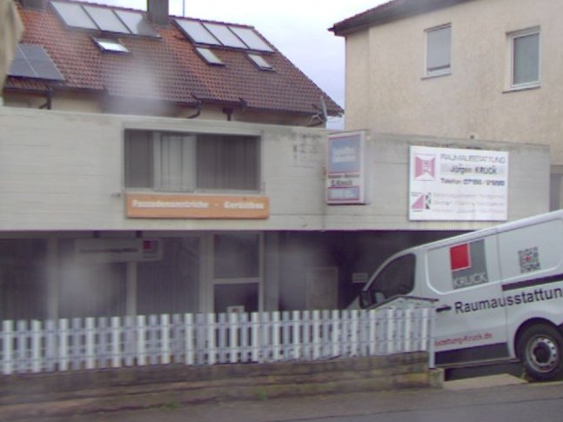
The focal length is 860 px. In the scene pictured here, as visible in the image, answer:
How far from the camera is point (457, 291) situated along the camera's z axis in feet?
38.1

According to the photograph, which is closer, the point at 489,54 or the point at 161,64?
the point at 489,54

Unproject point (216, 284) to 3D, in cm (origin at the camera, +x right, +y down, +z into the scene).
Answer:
(-101, 108, 1297)

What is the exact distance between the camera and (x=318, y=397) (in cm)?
749

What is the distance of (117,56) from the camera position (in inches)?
1149

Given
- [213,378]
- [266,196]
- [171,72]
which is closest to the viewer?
[213,378]

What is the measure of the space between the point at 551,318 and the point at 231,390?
4.95m

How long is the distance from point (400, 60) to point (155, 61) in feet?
33.9

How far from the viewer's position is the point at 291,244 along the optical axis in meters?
13.9

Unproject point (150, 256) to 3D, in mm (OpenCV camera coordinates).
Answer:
(-1932, 630, 12314)

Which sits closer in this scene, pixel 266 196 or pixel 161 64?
pixel 266 196

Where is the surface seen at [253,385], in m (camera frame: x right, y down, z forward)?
(-0.25, 1.43, 7.27)

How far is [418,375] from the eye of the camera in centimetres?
855

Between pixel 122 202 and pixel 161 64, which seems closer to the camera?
pixel 122 202

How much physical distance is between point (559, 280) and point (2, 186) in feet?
21.4

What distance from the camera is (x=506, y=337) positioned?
11033mm

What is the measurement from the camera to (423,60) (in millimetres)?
22487

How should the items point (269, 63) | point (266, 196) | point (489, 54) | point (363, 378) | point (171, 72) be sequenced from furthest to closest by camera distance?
point (269, 63) → point (171, 72) → point (489, 54) → point (266, 196) → point (363, 378)

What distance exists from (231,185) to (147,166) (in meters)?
1.15

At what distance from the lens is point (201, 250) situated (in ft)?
41.9

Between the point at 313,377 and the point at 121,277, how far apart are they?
5.01 meters

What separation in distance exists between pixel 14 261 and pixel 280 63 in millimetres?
24452

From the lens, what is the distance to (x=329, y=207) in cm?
1156
